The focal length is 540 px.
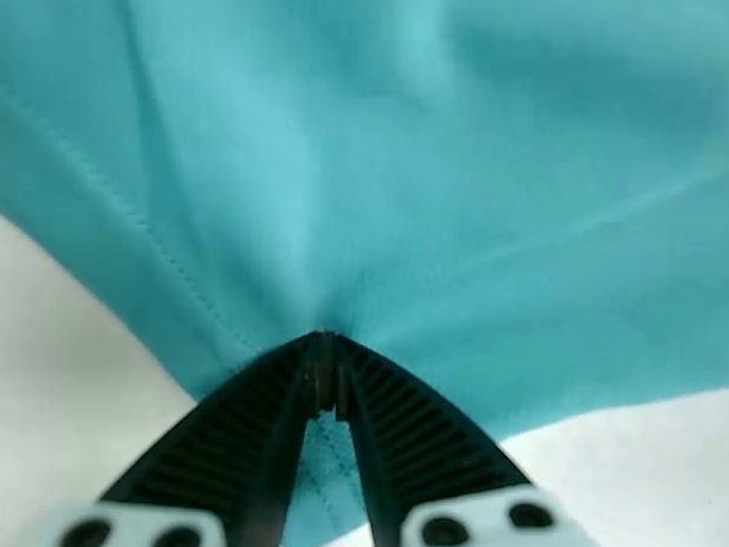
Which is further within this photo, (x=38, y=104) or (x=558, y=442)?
(x=558, y=442)

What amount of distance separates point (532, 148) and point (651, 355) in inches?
2.39

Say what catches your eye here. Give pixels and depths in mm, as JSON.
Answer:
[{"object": "teal shirt", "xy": [455, 161], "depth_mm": 122}]

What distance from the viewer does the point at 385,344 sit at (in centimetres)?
13.1

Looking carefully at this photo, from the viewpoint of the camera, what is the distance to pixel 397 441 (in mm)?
89

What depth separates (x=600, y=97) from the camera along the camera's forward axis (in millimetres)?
119

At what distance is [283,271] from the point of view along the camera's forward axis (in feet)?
0.40

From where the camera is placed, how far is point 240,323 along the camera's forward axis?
0.417 ft

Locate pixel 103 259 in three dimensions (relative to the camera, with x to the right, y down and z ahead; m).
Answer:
(-0.057, -0.003, 0.117)

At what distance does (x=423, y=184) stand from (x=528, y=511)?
71 mm

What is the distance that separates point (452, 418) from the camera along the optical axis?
0.09m

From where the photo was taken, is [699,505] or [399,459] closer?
[399,459]

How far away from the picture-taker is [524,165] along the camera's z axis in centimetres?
12.4

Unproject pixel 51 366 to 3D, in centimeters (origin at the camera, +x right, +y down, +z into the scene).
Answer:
(-7.4, 2.2, 12.8)

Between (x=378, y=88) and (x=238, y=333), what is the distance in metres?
0.06

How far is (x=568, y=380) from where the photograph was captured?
0.14 m

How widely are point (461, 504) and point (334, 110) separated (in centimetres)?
7.9
